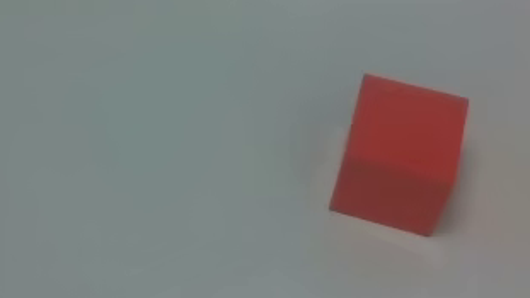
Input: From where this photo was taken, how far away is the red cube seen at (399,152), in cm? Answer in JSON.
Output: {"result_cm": 38.8}
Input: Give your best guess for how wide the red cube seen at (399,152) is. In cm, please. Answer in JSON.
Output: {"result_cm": 4.2}
